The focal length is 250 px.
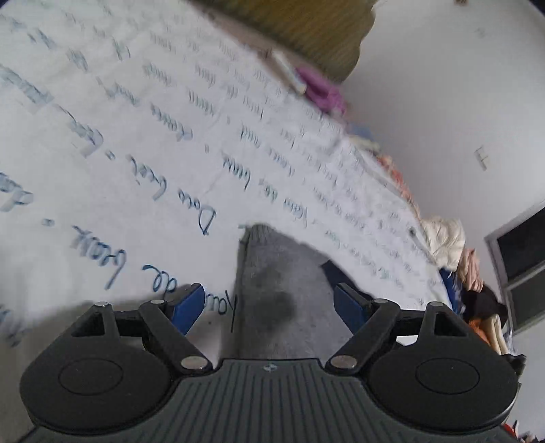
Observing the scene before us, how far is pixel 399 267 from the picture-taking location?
445 millimetres

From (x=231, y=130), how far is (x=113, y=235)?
17.5 cm

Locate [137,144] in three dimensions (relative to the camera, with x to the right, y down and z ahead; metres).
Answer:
(-0.094, -0.058, 0.156)

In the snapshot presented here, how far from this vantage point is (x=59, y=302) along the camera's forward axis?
8.2cm

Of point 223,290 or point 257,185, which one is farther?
point 257,185

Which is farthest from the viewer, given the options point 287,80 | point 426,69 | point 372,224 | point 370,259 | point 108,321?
point 426,69

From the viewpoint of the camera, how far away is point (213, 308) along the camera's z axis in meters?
0.145

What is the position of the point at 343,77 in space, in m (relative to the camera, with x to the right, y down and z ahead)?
(0.562, -1.148, 1.658)

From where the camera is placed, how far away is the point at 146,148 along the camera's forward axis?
160mm

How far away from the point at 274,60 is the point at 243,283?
730mm

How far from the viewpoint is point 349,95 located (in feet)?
5.729

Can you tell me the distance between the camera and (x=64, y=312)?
82mm

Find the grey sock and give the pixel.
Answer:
(279, 286)

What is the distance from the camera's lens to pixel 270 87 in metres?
0.393

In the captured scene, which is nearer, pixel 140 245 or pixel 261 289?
pixel 140 245

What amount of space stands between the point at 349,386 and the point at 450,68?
219.5 cm

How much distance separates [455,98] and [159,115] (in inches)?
80.61

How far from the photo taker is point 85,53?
143 mm
